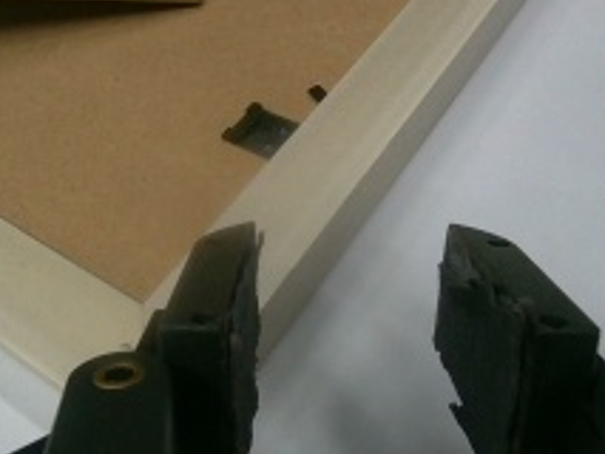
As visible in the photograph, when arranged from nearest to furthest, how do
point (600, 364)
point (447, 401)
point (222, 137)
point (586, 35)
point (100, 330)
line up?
point (600, 364), point (100, 330), point (447, 401), point (222, 137), point (586, 35)

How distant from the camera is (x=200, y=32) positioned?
0.192 meters

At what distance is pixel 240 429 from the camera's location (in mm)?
75

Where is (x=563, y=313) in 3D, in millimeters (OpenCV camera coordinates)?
(31, 10, 74)

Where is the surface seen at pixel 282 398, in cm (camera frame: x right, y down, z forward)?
(-0.4, 3.8, 13.4)

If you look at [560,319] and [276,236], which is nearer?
[560,319]

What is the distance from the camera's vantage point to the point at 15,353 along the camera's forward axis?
10.3 centimetres

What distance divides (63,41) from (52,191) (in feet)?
0.213

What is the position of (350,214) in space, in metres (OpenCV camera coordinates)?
(0.011, -0.003, 0.141)

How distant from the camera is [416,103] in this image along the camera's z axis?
0.153 meters

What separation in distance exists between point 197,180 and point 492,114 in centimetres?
8.8

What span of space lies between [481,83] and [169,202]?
102 mm

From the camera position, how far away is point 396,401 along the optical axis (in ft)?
0.431

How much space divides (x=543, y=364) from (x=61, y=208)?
0.120m

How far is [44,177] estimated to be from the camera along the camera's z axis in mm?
161

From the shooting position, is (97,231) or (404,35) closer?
(97,231)

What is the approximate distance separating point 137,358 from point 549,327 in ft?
0.158

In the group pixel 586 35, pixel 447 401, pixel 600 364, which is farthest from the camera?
pixel 586 35

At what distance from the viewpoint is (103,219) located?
0.145 metres

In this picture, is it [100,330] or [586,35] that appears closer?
[100,330]

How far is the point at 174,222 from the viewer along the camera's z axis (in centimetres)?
14.1

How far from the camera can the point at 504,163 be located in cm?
16.8

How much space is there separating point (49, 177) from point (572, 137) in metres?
0.141
